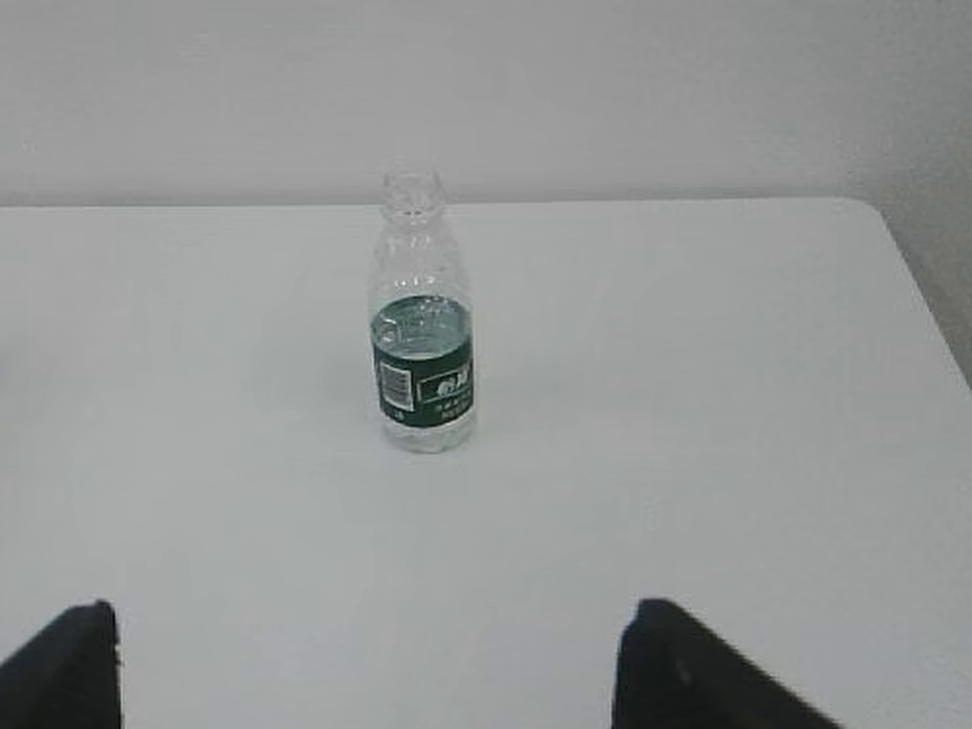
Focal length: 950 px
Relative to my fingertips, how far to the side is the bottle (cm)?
right by 3.9cm
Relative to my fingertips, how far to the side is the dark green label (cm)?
right by 4.5cm
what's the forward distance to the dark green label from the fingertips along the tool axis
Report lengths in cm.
41.5cm
